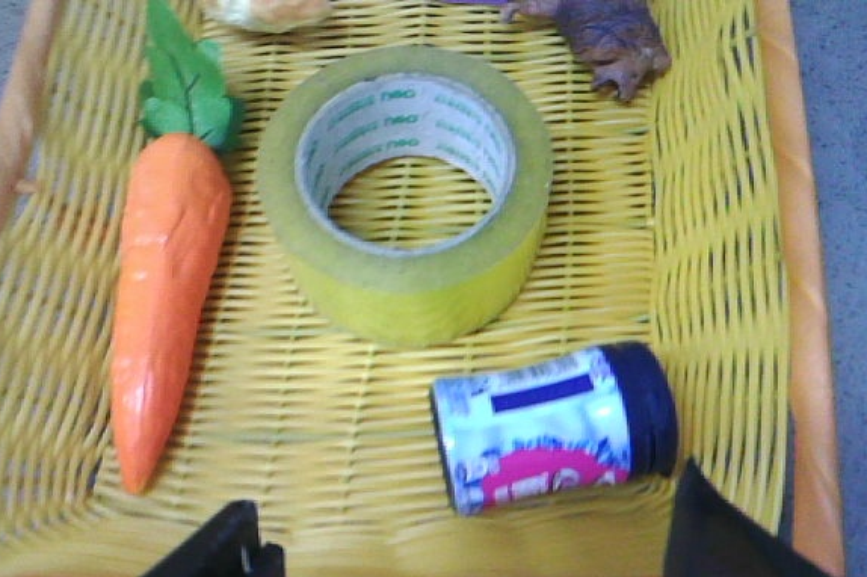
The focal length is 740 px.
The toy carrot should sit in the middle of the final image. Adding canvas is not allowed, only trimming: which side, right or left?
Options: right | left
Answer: right
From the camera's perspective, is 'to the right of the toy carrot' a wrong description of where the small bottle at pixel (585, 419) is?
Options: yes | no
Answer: no
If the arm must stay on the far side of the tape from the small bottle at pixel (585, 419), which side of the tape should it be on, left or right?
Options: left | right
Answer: left
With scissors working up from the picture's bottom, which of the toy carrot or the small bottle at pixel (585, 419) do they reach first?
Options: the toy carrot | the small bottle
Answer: the small bottle
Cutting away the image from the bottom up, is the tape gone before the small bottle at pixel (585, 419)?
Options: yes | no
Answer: no
